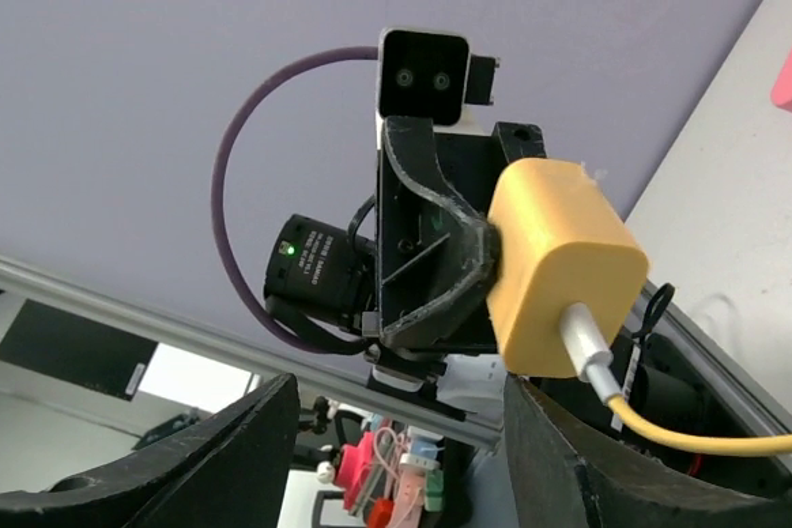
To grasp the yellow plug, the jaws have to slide right.
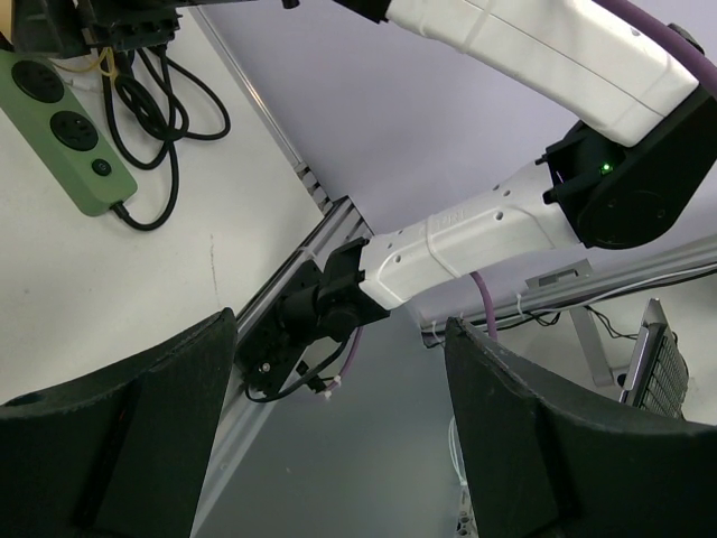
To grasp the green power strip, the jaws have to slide left.
